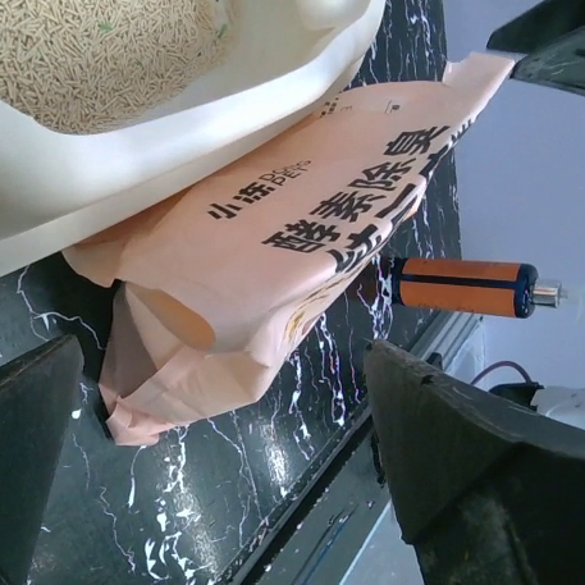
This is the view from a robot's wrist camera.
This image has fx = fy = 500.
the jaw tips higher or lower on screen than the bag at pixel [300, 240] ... Lower
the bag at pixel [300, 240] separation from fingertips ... 2.0 inches
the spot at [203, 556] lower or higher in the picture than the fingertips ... Lower
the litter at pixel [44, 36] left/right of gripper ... Left
